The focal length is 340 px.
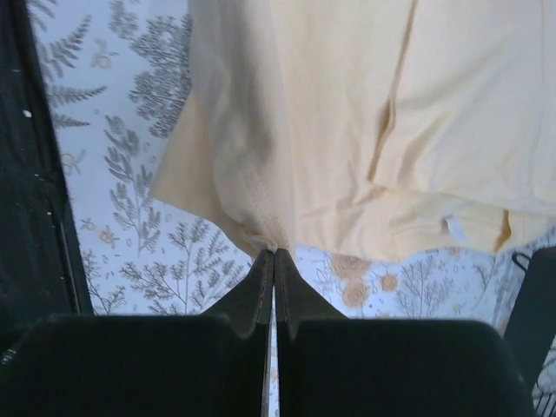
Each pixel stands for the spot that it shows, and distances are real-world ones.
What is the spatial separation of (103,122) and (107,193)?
0.05 metres

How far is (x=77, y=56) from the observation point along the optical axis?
8.82 inches

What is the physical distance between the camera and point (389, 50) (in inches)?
10.79

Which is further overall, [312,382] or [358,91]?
[358,91]

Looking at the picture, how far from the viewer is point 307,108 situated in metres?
0.28

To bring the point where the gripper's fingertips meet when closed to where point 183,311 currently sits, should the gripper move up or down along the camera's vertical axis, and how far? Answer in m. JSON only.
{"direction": "down", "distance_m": 0.070}

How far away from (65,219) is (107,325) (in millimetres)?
265

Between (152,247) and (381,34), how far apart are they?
0.824 ft

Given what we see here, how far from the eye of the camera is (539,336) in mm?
364

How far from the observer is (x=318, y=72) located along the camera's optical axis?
268 mm

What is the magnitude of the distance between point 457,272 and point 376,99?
0.719 feet

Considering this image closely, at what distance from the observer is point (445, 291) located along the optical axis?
0.38m

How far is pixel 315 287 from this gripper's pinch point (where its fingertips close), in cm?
19.8

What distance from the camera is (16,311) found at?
0.879 feet

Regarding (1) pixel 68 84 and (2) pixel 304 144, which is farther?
(2) pixel 304 144

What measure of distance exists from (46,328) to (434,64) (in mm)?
325

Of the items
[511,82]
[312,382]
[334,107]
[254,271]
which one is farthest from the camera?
[511,82]

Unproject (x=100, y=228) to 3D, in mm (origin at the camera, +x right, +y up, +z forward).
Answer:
(-138, -12, 264)

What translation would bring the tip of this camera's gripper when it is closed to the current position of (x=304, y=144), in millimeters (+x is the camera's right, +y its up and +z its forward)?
(23, 75, 134)

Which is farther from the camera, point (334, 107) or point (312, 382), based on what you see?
point (334, 107)

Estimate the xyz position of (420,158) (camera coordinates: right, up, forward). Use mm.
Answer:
(126, 48, 301)

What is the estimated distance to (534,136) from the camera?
13.10 inches

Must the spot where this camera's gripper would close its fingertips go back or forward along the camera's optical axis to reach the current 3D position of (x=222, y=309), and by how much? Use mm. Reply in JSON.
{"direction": "back", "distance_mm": 68}

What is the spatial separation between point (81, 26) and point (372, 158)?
0.782 ft

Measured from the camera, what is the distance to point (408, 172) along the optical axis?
0.31 metres

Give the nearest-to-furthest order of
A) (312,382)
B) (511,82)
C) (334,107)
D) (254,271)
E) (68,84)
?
1. (312,382)
2. (254,271)
3. (68,84)
4. (334,107)
5. (511,82)

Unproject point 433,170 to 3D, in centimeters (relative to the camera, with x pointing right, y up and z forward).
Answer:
(14.1, 3.8, 31.0)
